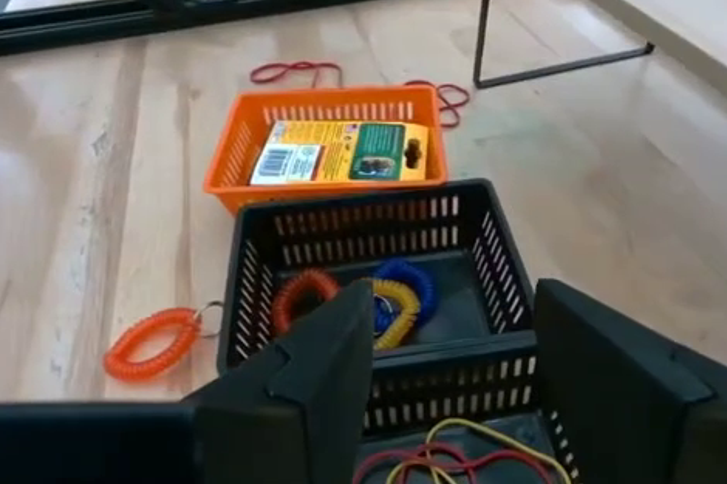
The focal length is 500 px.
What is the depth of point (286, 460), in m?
0.053
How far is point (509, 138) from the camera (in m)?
0.432
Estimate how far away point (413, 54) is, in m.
0.537
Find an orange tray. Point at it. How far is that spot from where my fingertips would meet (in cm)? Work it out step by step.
Where the fingertips would meet: pixel (453, 301), depth ~ 10.9 cm
Orange tray: pixel (404, 104), depth ~ 39.1 cm
Forward = object depth - fingertip depth = 39.1 - 10.9 = 28.2 cm
Right of the fingertips ~ -1.1 cm
Down from the fingertips ~ -10.6 cm
Straight-line distance = sqrt(forward**2 + right**2 + down**2) = sqrt(28.2**2 + (-1.1)**2 + (-10.6)**2) = 30.1 cm
